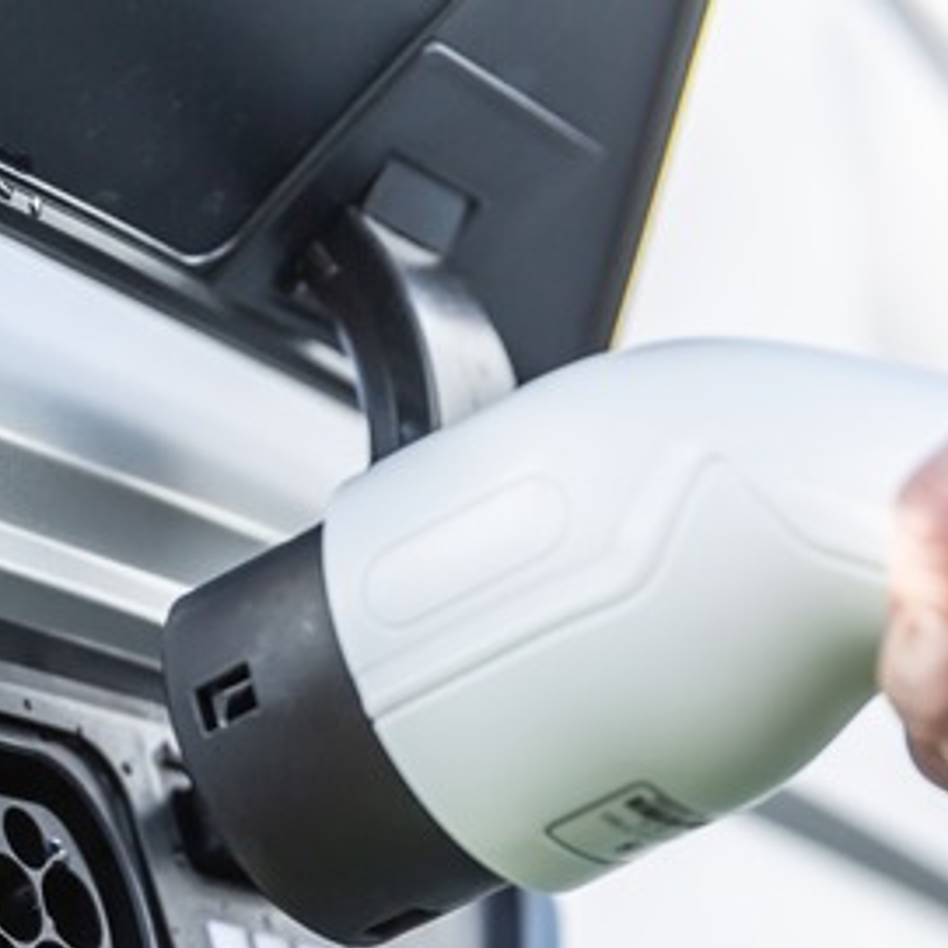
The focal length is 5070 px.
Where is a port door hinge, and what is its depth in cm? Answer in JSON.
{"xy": [407, 309], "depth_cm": 100.4}
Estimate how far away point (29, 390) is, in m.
0.975
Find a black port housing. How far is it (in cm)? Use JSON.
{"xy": [8, 904], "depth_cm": 96.7}
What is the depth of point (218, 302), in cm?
101.9
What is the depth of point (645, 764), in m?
0.891
